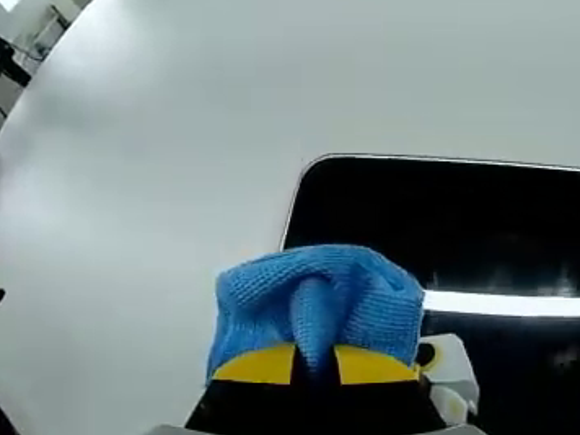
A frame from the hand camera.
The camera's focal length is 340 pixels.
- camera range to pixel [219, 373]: 9.0 cm
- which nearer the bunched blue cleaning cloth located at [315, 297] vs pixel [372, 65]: The bunched blue cleaning cloth located at [315, 297]
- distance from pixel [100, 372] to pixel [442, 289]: 19.9 cm
